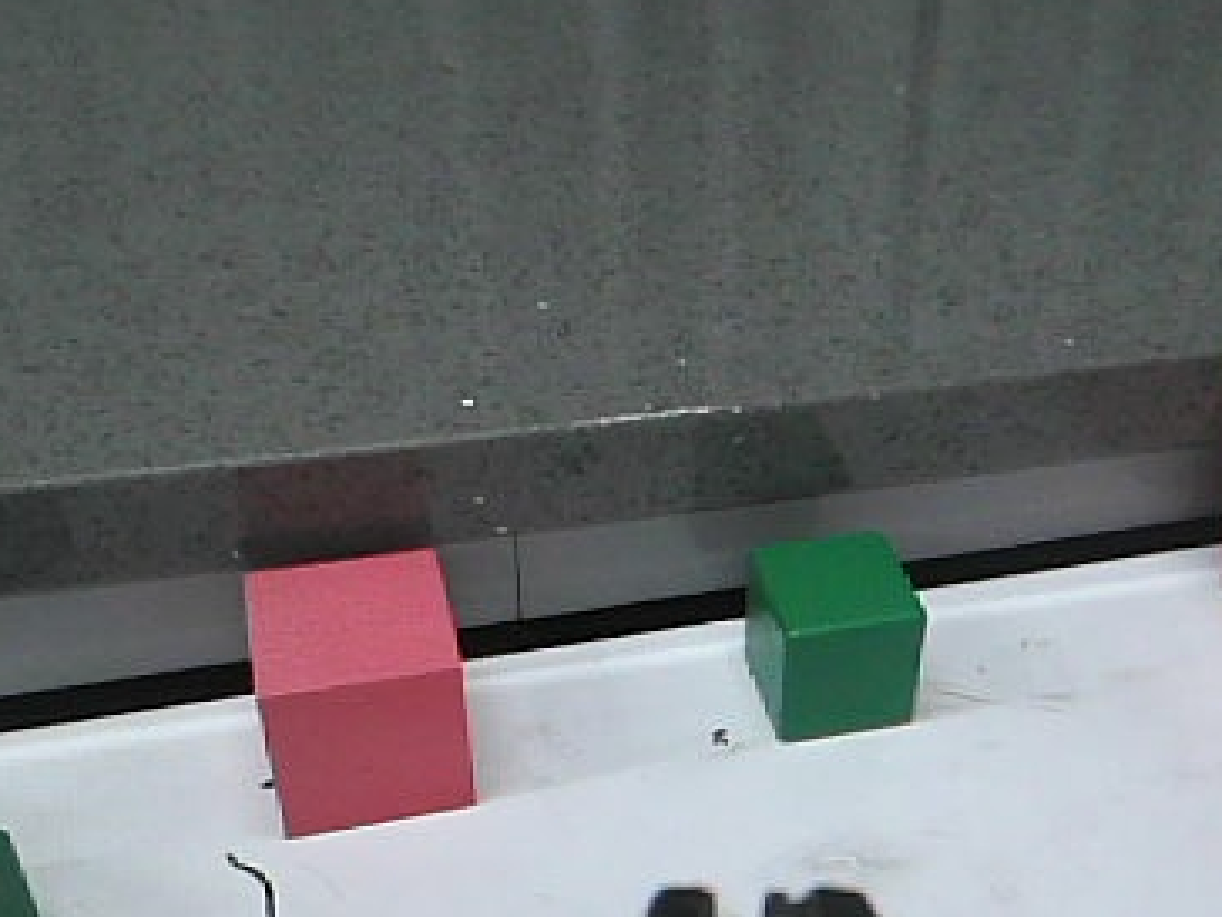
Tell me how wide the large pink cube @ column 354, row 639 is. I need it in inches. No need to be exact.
2 in.
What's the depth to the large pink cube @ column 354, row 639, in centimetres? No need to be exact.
49 cm.
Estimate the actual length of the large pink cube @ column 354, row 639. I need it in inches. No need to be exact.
3 in.
